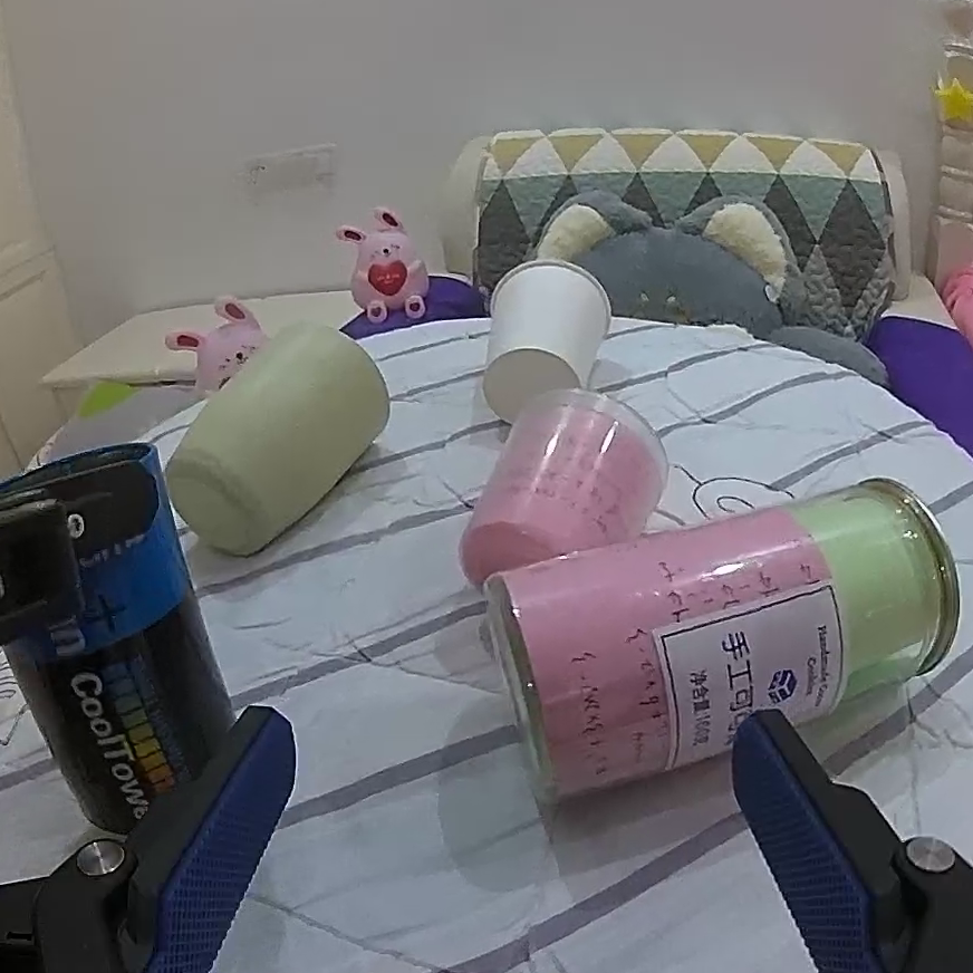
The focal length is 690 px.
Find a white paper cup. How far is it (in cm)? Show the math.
Pixel: (550, 307)
Opposite edges: (489, 336), (598, 346)
Size in pixels = √((598 − 489)² + (346 − 336)²) = 109 px
True size ≈ 5.9 cm
Distance = focal length × true size ÷ size in pixels = 690 × 5.9 ÷ 109 = 37.3 cm
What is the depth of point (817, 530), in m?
0.177
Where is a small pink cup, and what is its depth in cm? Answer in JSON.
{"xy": [580, 473], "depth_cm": 23.3}
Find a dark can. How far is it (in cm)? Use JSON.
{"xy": [122, 684], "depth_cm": 15.6}
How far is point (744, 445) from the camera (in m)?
0.333
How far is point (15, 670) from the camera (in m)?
0.151
